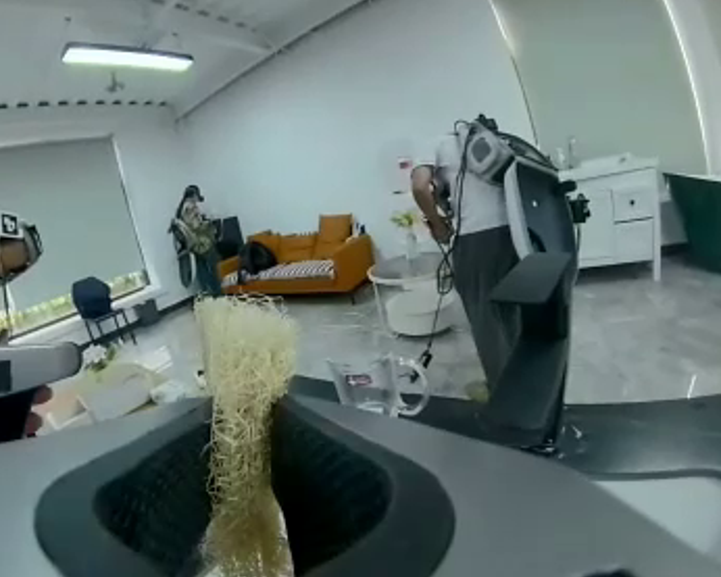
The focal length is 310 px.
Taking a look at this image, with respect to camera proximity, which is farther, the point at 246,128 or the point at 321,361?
the point at 246,128

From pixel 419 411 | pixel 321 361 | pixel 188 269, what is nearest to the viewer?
pixel 419 411

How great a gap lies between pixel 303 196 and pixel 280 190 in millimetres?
319

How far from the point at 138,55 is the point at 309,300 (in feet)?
8.909

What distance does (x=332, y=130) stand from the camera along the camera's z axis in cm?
294.4

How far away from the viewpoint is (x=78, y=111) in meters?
2.301

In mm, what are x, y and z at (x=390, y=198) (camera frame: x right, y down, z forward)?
(289, -787, 2823)

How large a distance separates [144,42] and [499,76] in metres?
3.076

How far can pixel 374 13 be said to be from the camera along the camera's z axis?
235.9 cm

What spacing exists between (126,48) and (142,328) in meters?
2.994

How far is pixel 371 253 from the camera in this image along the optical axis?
3219 mm

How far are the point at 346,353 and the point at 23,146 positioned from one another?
397.4 centimetres

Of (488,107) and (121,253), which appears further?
(121,253)

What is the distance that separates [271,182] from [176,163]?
1.598 metres

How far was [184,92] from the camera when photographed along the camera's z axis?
3.233 metres

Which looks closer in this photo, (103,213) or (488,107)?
(488,107)

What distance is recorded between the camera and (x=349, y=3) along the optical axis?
2.253 metres

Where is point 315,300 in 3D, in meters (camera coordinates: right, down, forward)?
(-0.433, 0.128, 3.127)

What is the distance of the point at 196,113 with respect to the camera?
3460 mm

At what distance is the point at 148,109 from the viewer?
3155 millimetres

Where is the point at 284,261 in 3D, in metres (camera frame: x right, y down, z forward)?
(-0.823, -0.293, 3.399)

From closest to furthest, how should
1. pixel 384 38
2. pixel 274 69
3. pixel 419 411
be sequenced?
1. pixel 419 411
2. pixel 384 38
3. pixel 274 69

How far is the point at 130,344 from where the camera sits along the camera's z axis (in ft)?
8.781
